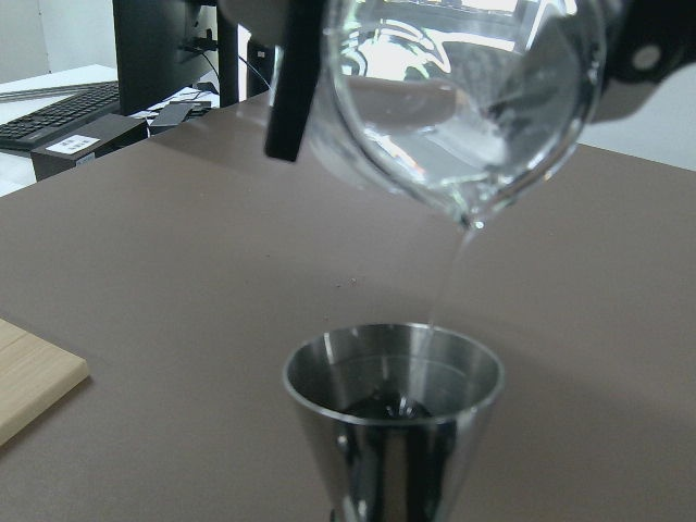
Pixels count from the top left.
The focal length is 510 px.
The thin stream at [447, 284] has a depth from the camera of 59 centimeters.
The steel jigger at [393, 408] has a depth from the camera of 20 centimeters.
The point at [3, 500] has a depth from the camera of 32 centimeters.
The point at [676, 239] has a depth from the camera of 77 centimeters.
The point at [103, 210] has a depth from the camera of 63 centimeters.
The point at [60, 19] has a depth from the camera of 195 centimeters.
